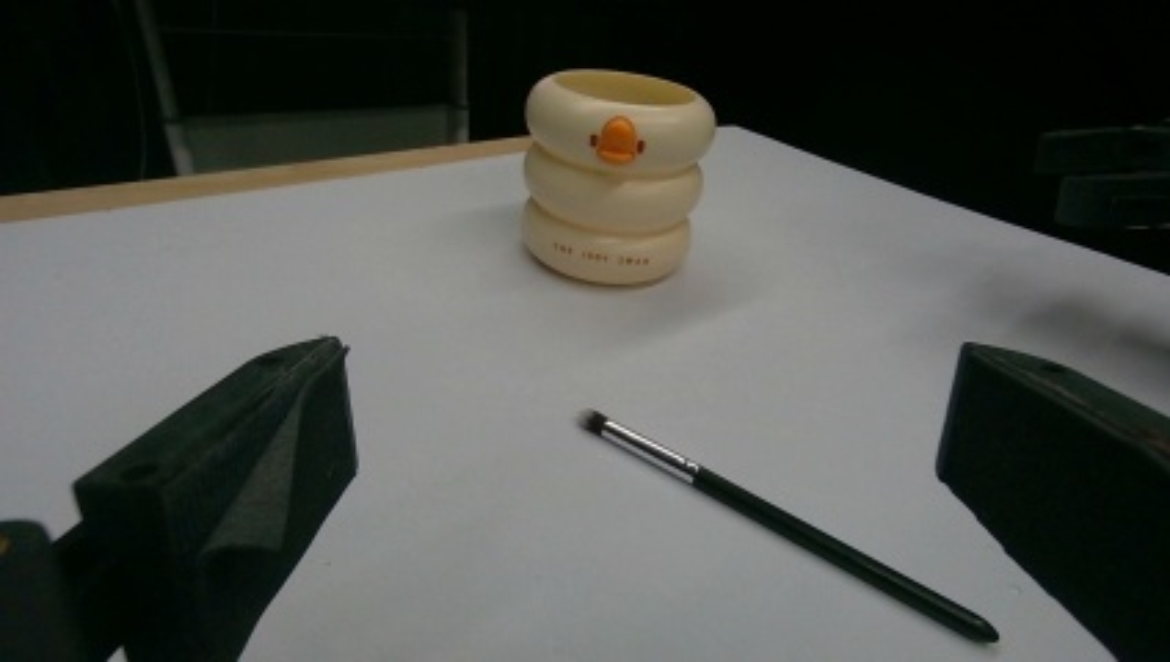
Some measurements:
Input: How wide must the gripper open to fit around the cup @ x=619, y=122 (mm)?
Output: 97 mm
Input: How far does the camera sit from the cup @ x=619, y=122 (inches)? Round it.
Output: 11 in
